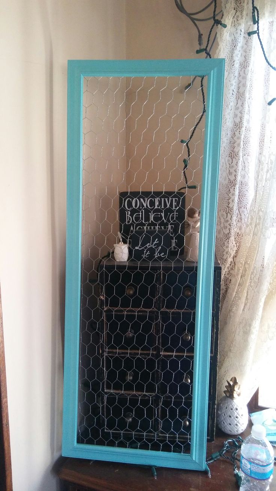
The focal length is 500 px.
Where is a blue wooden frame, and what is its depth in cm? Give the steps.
Position in the image: (203, 256)
Endpoints: (135, 463), (147, 62)
Apparent size = sqrt((147 - 135)**2 + (463 - 62)**2) = 401 px
True size ~ 88.7 cm
Depth = focal length * true size / apparent size = 500 * 88.7 / 401 = 110.6 cm
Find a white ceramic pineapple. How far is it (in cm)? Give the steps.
Position in the image: (232, 410)
Endpoints: (231, 377), (232, 434)
Apparent size = sqrt((232 - 231)**2 + (434 - 377)**2) = 57 px
True size ~ 14.2 cm
Depth = focal length * true size / apparent size = 500 * 14.2 / 57 = 124.6 cm
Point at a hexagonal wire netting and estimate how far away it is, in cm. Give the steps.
Position in the image: (144, 283)
Endpoints: (135, 448), (141, 79)
Apparent size = sqrt((141 - 135)**2 + (448 - 79)**2) = 369 px
True size ~ 91.3 cm
Depth = focal length * true size / apparent size = 500 * 91.3 / 369 = 123.7 cm
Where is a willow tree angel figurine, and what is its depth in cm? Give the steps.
Position in the image: (193, 234)
Endpoints: (192, 261), (193, 207)
Apparent size = sqrt((193 - 192)**2 + (261 - 207)**2) = 54 px
True size ~ 12.8 cm
Depth = focal length * true size / apparent size = 500 * 12.8 / 54 = 118.5 cm
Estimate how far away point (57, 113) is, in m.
1.116
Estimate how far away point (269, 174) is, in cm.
118.3
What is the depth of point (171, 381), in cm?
119.6
